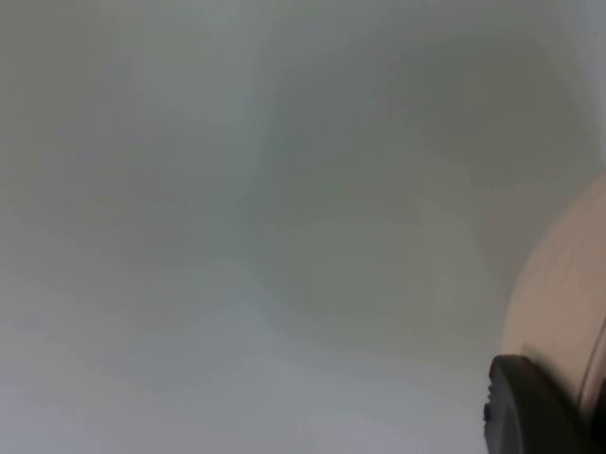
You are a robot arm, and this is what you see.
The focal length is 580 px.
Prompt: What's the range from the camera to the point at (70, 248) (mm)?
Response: Approximately 190 millimetres.

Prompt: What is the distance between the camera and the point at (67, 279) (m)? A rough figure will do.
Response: The camera is 0.19 metres from the point at (67, 279).

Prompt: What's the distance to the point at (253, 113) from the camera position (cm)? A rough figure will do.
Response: Roughly 20 centimetres from the viewpoint.

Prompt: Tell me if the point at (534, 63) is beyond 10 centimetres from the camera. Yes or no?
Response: yes

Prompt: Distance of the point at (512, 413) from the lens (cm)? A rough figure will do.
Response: I'd estimate 10 centimetres.

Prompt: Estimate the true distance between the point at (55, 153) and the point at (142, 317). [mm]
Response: I get 60 millimetres.

